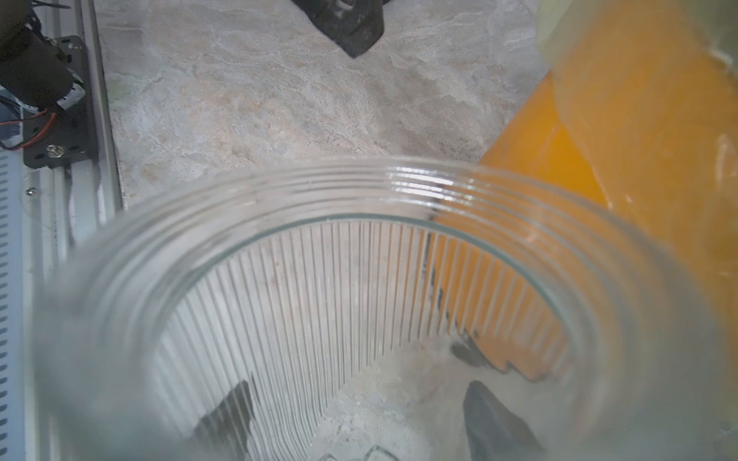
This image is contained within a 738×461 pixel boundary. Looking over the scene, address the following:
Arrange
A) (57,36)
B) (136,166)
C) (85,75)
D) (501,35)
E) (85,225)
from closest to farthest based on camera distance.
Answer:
(85,225), (136,166), (85,75), (57,36), (501,35)

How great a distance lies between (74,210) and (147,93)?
177 mm

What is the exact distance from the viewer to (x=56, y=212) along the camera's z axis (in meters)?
0.294

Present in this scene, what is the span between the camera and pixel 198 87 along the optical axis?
0.376 meters

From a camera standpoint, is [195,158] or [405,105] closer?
[195,158]

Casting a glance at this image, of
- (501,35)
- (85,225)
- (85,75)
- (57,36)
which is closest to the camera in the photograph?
(85,225)

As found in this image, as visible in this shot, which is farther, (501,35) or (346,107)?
(501,35)

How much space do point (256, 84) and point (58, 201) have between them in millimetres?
276

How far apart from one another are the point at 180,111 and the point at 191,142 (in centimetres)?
5.5

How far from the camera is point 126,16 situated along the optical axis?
0.415 meters

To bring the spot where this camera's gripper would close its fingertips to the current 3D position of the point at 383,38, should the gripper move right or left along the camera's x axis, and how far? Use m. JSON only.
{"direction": "right", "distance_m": 0.042}

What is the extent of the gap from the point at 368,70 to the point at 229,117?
8.95 inches

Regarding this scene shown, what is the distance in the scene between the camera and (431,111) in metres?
0.399

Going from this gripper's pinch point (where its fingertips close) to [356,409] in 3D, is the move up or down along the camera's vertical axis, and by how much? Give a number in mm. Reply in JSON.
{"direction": "down", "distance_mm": 52}

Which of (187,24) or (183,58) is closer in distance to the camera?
(183,58)

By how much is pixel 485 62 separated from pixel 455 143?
190 mm

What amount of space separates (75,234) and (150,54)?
0.902ft

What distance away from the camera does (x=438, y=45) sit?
1.498ft

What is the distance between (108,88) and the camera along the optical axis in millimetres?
362

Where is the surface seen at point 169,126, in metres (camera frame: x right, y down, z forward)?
(-0.255, -0.144, 0.348)

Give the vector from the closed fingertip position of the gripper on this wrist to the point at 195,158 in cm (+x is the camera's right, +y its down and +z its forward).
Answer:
(-21.2, -15.1, 23.9)

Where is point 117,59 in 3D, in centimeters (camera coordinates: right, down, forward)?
(-35.7, -25.1, 38.1)

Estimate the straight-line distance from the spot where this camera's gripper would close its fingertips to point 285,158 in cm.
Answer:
31.0

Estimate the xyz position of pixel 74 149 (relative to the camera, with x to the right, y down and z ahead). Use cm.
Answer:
(-34.3, -10.5, 31.2)

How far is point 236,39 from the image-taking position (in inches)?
16.46

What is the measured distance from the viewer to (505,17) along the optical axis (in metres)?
0.501

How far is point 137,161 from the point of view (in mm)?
326
